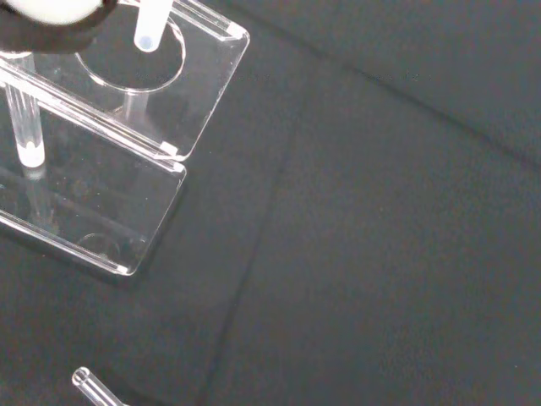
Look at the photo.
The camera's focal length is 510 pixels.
The depth of the point at (214,41) is 0.24 meters.
Relative to the camera, the point at (506,193) sits at a depth of 0.53 meters.
The segment joining the point at (24,301) and the point at (214,41) has a length of 0.22 meters.
Between the point at (247,301) and the point at (380,172), the lens is nearest to the point at (247,301).
The point at (24,301) lies at roughly 0.34 meters from the camera.
In camera coordinates, the point at (249,365) has a depth of 0.38 meters.
The image puts the point at (27,266) at a depth of 0.35 meters.
As the crow flies, the point at (249,365) to the point at (506,193) is 0.32 meters.
